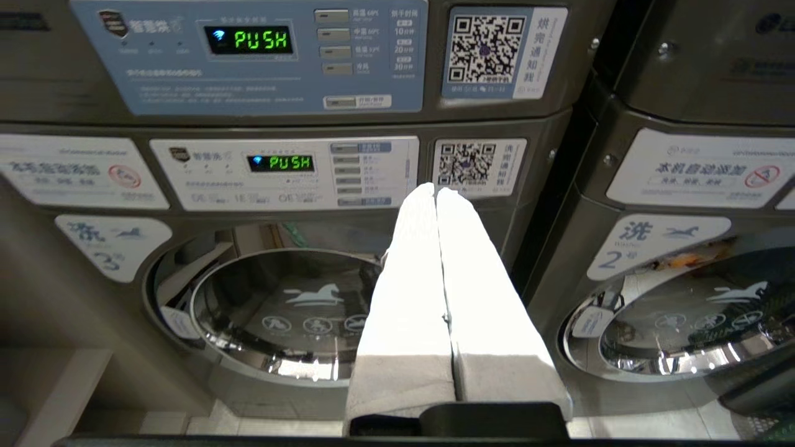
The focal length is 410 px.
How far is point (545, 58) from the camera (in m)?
0.372
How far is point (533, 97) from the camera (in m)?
0.402
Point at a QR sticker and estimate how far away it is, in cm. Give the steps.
Location: (487, 35)
Edges: (450, 48), (518, 50)
Size in the image = sqrt((518 - 450)**2 + (50 - 48)**2) = 68 px
Real size ~ 6.2 cm
Depth = focal length * real size / size in the image = 410 * 6.2 / 68 = 37.4 cm
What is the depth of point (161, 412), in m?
1.124
